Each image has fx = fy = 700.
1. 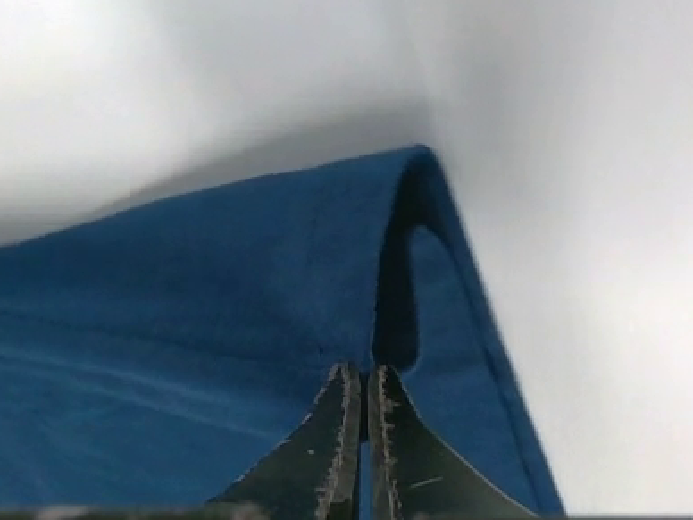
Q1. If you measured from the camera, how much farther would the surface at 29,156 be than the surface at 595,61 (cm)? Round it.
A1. The surface at 29,156 is farther by 8 centimeters.

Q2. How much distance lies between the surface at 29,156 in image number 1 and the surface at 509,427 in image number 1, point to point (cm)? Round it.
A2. It comes to 19 centimeters.

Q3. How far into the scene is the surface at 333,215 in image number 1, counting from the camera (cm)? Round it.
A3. Somewhere near 20 centimeters.

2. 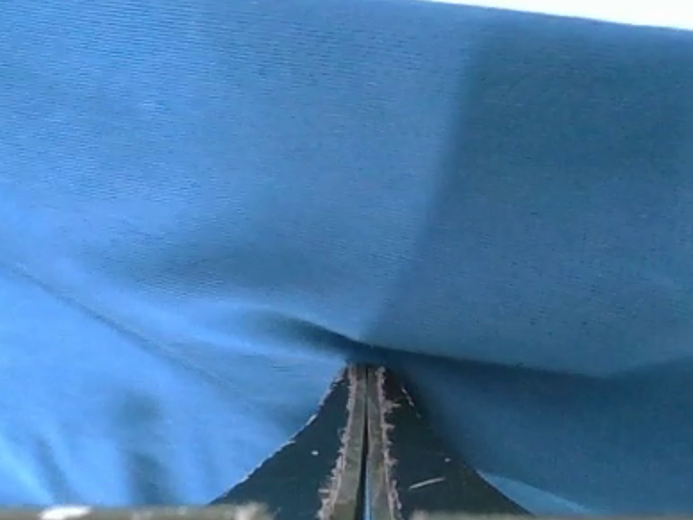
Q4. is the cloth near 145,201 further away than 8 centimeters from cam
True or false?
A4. True

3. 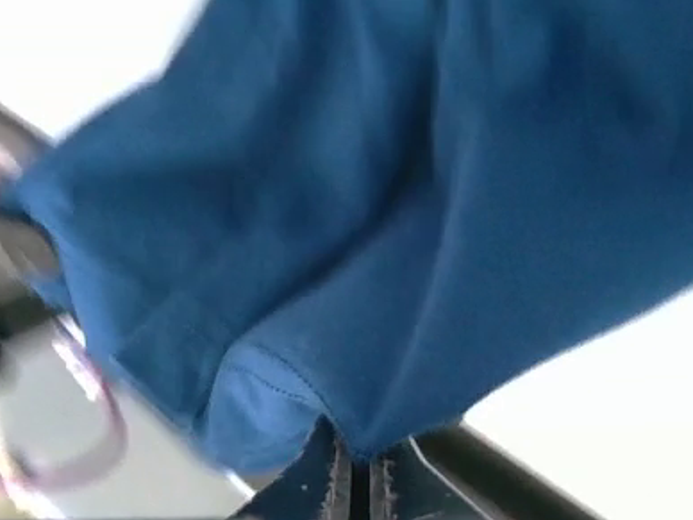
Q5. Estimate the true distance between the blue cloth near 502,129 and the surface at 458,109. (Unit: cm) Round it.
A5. I get 2 centimeters.

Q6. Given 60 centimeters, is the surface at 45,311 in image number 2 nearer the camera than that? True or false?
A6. True

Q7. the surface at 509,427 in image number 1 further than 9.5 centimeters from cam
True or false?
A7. True

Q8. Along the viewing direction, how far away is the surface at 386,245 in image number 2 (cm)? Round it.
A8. Somewhere near 19 centimeters.

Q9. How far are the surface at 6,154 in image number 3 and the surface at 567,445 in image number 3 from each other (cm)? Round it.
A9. 39 centimeters

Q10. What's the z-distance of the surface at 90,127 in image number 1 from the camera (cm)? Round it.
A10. Around 23 centimeters.

